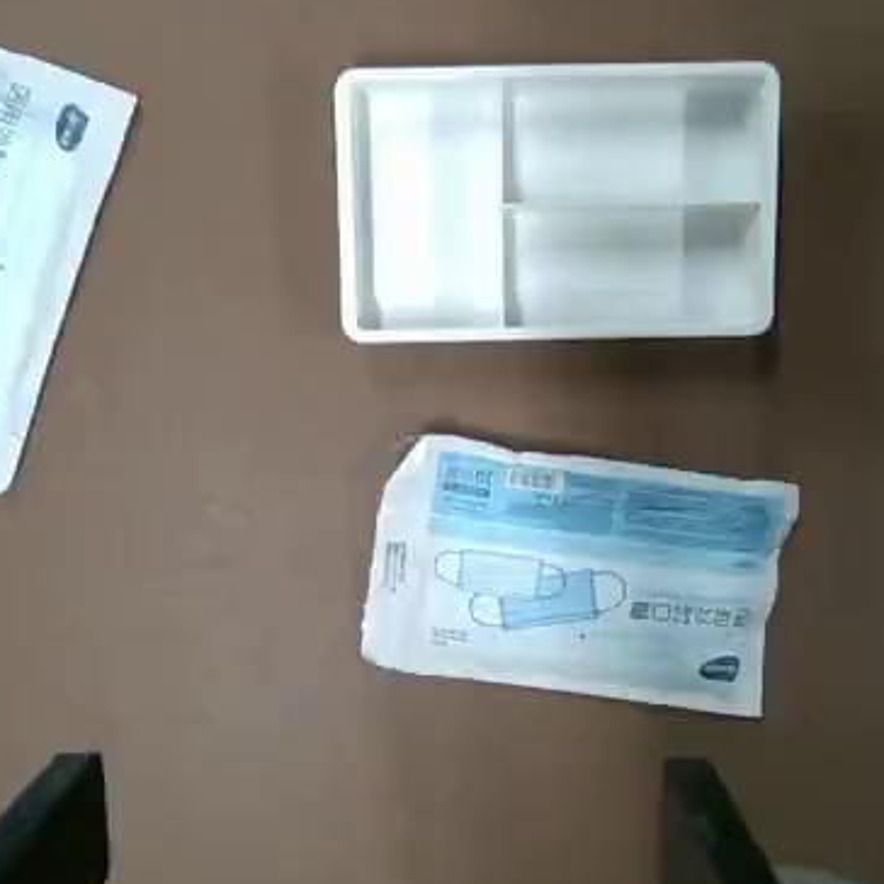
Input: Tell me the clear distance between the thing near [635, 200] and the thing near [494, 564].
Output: 5.4 cm
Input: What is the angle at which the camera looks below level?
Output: 83°
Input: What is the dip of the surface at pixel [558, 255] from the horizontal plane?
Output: 0°
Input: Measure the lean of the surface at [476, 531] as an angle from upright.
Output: 88°
